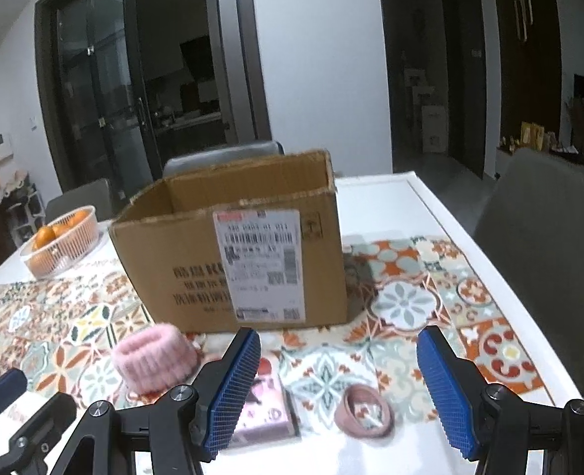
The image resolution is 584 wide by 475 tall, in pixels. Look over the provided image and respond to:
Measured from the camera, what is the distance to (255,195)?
391 millimetres

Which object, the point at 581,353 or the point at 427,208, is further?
the point at 427,208

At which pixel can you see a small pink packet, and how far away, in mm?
(266, 410), 206 mm

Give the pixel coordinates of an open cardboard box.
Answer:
(239,266)

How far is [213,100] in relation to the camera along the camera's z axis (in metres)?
3.460

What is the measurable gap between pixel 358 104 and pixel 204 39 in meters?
2.729

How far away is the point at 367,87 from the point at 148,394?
1423mm

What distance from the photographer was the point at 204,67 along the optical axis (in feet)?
10.371

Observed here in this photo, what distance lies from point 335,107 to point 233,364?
142.9 cm

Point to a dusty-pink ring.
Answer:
(366,410)

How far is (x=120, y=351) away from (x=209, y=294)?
0.114 m

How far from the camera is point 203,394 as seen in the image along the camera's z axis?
7.9 cm

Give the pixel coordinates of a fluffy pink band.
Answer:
[155, 361]

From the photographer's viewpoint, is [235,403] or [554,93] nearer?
[235,403]

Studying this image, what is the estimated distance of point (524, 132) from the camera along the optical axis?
1686 mm

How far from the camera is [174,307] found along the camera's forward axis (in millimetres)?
310

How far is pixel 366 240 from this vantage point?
17.52 inches

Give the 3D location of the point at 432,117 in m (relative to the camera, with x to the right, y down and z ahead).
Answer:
(1.536, -1.381, 3.012)

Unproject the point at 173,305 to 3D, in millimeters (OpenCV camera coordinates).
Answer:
(-129, 70, 308)

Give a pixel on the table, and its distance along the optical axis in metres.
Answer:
(438,227), 0.442 metres

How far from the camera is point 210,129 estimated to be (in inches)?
131.27

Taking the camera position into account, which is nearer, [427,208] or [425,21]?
[427,208]
